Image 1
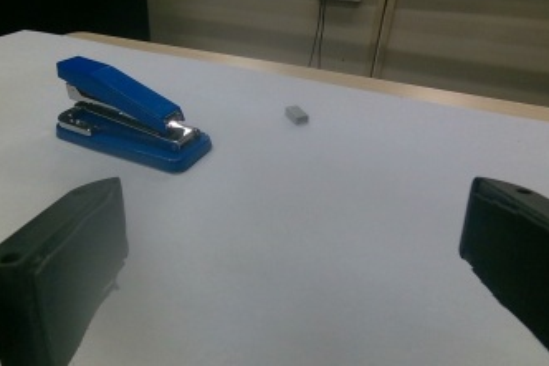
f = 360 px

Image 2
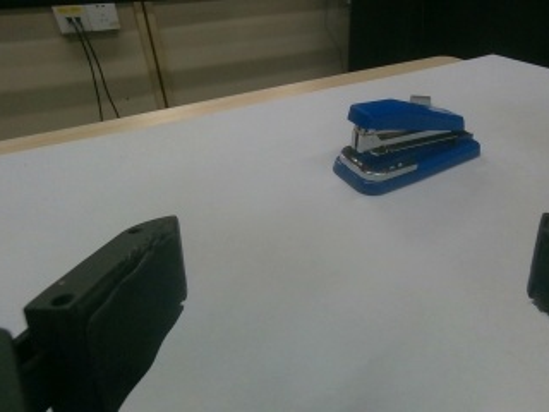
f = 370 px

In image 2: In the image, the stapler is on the right.
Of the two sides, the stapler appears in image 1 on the left.
